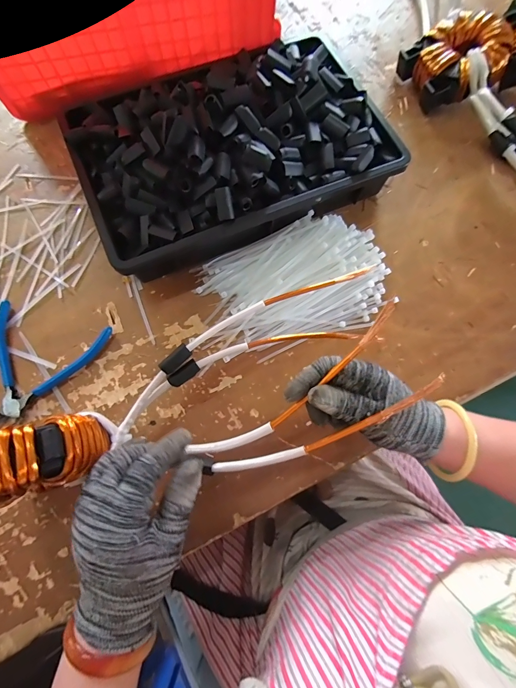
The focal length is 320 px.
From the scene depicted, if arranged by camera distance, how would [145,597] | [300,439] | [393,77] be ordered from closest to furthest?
[145,597]
[300,439]
[393,77]

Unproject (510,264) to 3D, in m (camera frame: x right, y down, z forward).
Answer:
(0.327, -0.103, 0.415)

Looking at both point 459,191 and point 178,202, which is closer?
point 178,202

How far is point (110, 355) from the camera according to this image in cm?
37.2

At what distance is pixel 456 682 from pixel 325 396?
0.17 meters

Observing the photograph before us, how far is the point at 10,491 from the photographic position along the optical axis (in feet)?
0.71

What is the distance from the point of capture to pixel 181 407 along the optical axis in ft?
1.18

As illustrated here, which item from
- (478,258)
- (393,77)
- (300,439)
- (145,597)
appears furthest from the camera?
(393,77)

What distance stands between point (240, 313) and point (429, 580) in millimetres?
285

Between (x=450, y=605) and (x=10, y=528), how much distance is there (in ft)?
1.26

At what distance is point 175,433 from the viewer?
0.25 metres

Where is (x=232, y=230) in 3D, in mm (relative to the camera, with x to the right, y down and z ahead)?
(-28, -127, 360)

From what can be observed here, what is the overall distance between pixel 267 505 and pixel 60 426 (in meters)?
0.21

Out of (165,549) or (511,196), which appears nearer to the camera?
(165,549)

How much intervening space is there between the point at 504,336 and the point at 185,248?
0.39m

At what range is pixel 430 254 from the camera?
416 millimetres

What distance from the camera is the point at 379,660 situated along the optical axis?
7.16 inches

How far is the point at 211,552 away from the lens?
457mm

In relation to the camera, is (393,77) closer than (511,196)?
No

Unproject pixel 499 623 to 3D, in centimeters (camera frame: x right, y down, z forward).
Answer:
(13.1, 15.1, 17.4)

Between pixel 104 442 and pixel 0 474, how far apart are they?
0.249 feet

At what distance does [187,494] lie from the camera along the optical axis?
23.4cm

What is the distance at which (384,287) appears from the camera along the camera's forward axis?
15.47 inches
